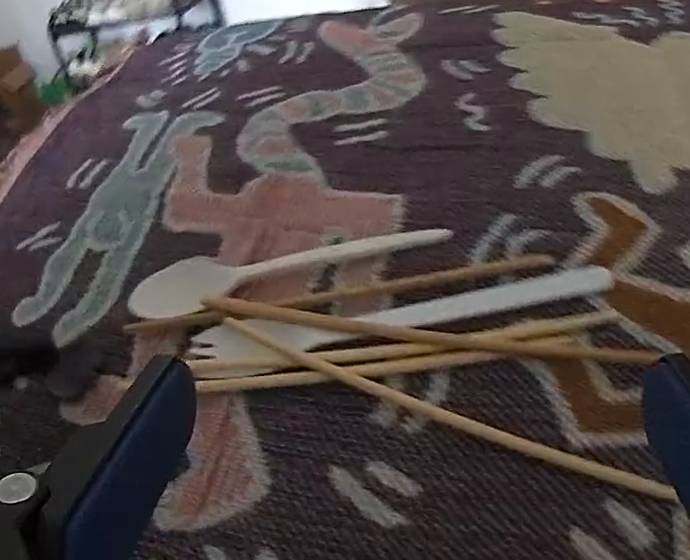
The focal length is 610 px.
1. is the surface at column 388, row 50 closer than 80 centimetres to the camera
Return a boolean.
true
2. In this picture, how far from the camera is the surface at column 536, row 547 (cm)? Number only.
17.2
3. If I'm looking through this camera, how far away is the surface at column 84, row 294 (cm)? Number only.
31.2
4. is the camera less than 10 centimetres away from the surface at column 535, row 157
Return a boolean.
false
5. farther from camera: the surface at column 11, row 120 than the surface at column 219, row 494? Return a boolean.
true
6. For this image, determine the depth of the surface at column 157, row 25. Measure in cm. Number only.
176.5
